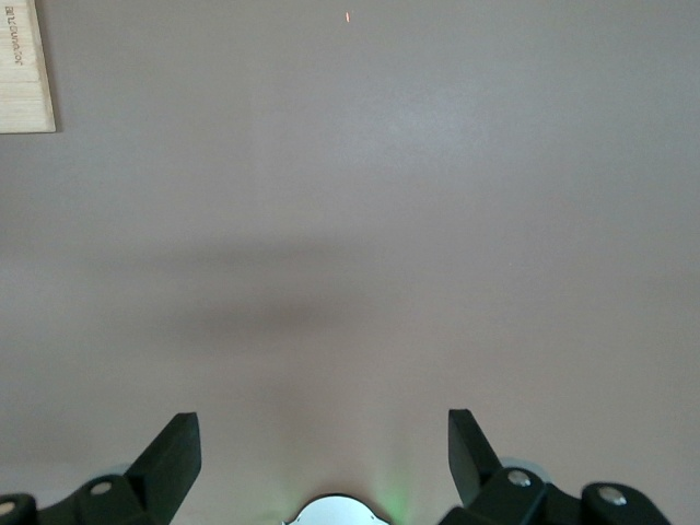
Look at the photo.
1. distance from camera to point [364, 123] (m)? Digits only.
0.587
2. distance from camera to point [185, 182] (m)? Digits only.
0.606
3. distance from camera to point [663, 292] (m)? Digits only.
0.636
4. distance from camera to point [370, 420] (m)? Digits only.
0.683
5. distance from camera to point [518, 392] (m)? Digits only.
0.672
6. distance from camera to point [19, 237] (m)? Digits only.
0.623
